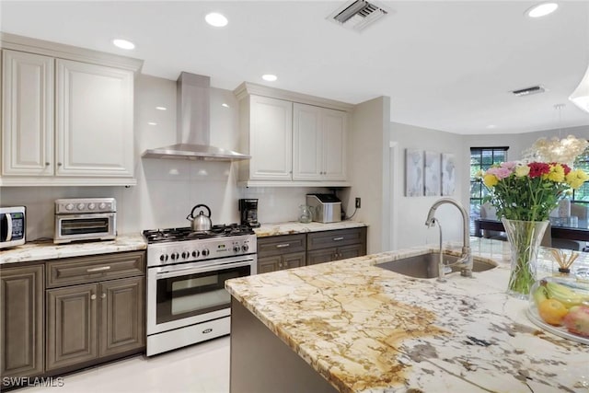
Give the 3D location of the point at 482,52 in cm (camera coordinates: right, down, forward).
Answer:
(148, -113, 229)

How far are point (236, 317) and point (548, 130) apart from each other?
20.8ft

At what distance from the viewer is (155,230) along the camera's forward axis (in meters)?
2.70

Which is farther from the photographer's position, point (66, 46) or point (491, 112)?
point (491, 112)

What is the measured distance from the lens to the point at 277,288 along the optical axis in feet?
4.14

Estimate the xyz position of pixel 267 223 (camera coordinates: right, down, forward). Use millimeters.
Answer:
(-318, 313, 3418)

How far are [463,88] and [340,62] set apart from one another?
1.58 meters

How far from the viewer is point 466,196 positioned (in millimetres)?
5695

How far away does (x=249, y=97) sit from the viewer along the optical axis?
9.86ft

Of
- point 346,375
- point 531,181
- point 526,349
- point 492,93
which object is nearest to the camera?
point 346,375

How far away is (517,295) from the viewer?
3.90 feet

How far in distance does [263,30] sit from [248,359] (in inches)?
77.0

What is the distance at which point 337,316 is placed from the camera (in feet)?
3.27

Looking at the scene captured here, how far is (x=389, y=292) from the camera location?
1.22 metres

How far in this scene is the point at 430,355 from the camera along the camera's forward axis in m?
0.76

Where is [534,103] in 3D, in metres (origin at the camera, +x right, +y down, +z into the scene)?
(2.99, -1.16, 3.64)

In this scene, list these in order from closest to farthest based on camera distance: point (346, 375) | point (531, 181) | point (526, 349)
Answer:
1. point (346, 375)
2. point (526, 349)
3. point (531, 181)

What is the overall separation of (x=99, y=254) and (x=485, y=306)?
2.30 meters

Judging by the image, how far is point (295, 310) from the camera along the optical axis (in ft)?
3.41

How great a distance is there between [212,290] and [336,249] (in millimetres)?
1374

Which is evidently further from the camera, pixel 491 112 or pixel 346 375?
pixel 491 112

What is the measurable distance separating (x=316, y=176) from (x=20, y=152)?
260 cm

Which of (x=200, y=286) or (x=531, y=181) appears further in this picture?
(x=200, y=286)
